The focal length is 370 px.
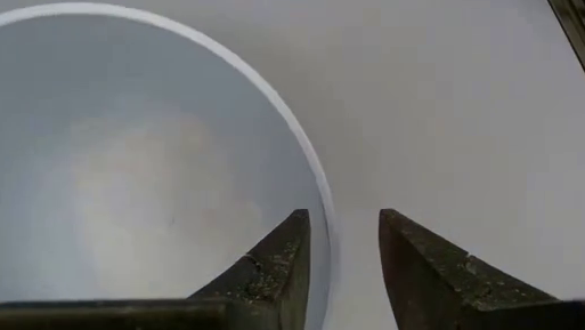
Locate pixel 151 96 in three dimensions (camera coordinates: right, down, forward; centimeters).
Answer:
(-6.0, -2.9, 15.9)

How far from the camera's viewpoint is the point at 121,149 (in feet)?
0.573

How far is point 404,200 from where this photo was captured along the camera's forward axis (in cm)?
23.8

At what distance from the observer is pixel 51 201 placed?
0.549 ft

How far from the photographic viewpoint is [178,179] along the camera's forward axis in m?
0.183

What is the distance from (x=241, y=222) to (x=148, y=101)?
0.232 feet

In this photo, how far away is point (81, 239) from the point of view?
0.176 m

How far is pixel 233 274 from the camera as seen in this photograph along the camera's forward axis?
6.7 cm

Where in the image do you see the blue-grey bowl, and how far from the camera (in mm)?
(114, 182), 178 mm

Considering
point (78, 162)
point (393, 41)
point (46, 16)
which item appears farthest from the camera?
point (393, 41)

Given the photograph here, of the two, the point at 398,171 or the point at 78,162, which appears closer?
the point at 78,162

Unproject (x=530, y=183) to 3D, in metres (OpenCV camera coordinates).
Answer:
(0.161, 0.012, 0.240)

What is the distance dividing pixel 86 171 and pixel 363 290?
17.5 centimetres

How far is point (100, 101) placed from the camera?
0.511 ft

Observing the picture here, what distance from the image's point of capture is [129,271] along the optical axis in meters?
0.183

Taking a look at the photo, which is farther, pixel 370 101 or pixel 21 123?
pixel 370 101

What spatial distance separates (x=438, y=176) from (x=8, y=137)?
226mm
